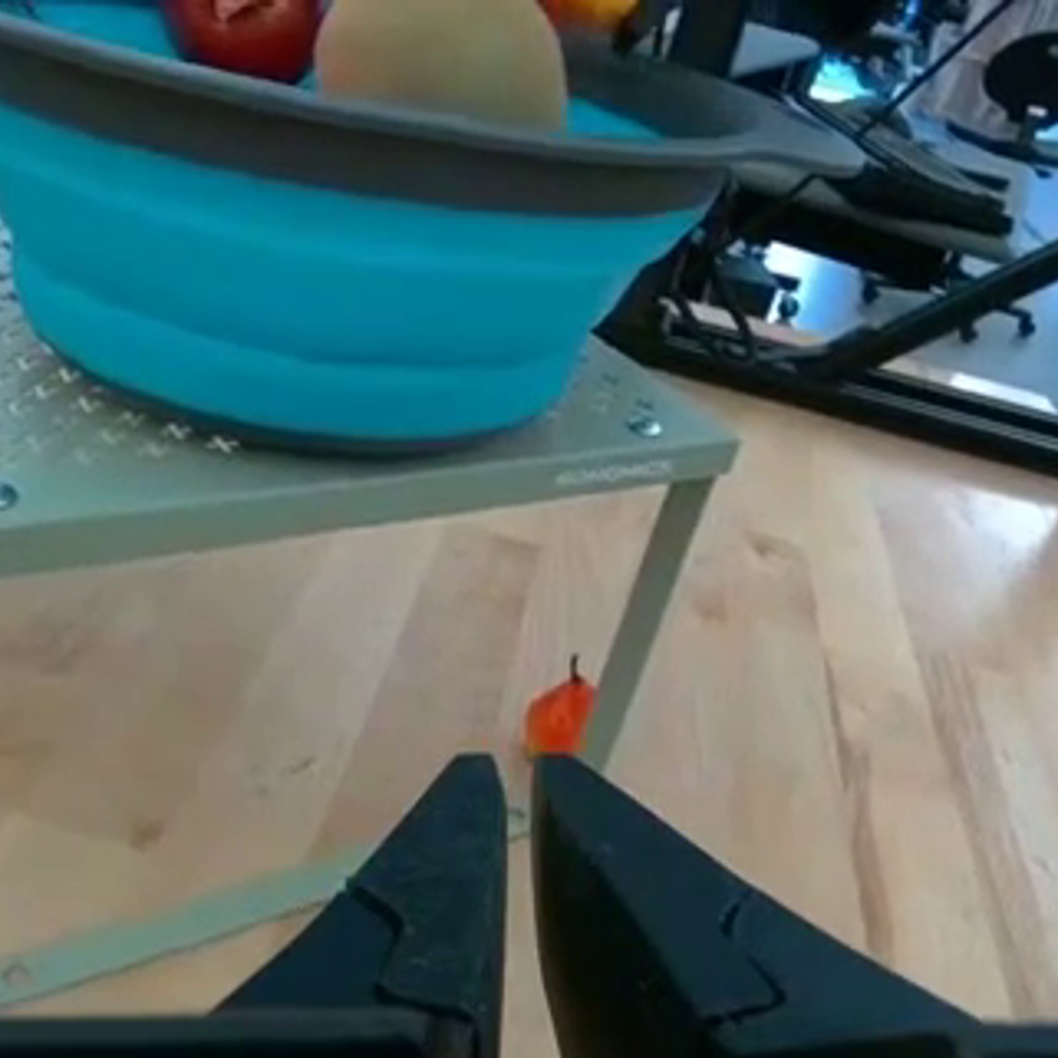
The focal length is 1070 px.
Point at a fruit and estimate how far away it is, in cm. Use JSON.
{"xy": [436, 54], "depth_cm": 21.0}
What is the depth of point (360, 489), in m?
0.239
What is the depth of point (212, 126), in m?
0.170
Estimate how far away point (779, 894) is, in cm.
36.7
